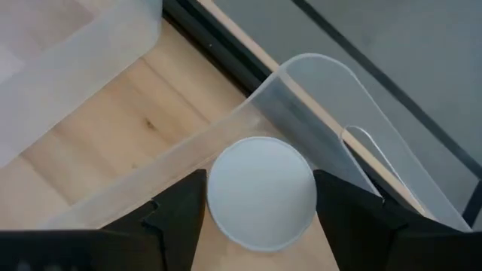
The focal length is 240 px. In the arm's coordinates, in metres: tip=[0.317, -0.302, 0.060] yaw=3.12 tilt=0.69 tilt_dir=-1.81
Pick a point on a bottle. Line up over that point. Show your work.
Bottle: at (260, 191)
Where the gripper would land: (263, 178)
Gap right in the image ≈ -0.003 m
Gap up in the image ≈ -0.006 m
Image right, in the arm's axes = (cos(yaw), sin(yaw)) = (cos(3.12), sin(3.12)) = (-1.000, 0.022)
Image up, in the arm's axes = (-sin(yaw), cos(yaw)) = (-0.022, -1.000)
Move = gap right × image right + gap up × image up = -0.003 × (-1.000, 0.022) + (-0.006) × (-0.022, -1.000) = (0.003, 0.006) m
Target = tip + move = (0.317, -0.302) + (0.003, 0.006) = (0.320, -0.296) m
Distance to move = √(0.003² + 0.006²) = 0.007 m
Lined up before the move (within 0.02 m)? 0.007 < 0.02, so yes
